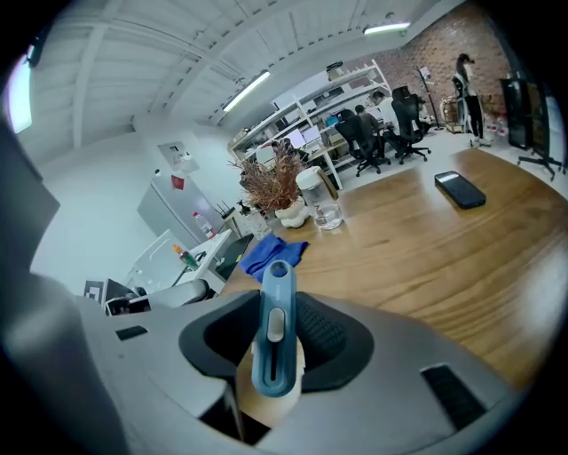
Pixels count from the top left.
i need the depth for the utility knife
8.9 centimeters

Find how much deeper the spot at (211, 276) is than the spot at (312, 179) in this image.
45.6 centimeters

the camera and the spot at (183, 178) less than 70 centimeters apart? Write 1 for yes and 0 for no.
0

